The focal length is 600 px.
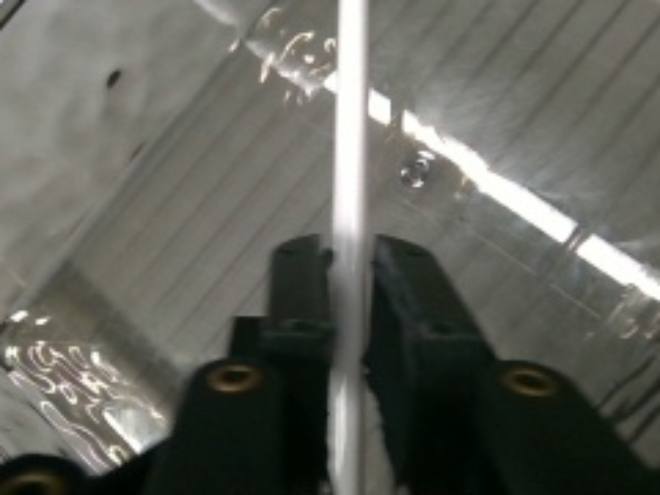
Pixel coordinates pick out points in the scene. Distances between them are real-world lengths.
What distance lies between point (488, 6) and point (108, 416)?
6.69 inches

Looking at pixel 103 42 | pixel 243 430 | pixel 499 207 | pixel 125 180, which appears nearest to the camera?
pixel 243 430

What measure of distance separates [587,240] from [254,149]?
99 millimetres

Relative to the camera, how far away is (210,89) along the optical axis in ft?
0.63

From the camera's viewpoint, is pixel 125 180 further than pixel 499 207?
Yes

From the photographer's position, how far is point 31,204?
0.549 feet

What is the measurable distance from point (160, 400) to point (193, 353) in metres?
0.02

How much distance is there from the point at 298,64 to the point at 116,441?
13.0cm

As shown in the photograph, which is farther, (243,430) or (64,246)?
(64,246)

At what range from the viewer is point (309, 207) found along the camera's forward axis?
181 millimetres

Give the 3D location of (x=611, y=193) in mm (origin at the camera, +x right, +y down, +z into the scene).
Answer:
(75, -14, 166)

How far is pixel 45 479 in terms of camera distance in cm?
5.7

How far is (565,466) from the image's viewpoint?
0.189ft

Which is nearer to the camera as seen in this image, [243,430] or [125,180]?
[243,430]

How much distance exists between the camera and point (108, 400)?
18.2cm

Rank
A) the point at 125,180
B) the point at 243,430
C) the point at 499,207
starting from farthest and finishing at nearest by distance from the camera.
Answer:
1. the point at 125,180
2. the point at 499,207
3. the point at 243,430

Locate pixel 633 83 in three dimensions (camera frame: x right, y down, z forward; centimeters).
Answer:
(8.3, -4.5, 17.0)

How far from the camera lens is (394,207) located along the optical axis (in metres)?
0.18

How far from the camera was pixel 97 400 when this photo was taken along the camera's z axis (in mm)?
183

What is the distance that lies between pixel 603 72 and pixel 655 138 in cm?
2.3

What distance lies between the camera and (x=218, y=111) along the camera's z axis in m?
0.19

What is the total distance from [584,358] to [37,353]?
164 mm

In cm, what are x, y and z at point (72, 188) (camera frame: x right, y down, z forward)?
(-7.9, -1.8, 17.7)
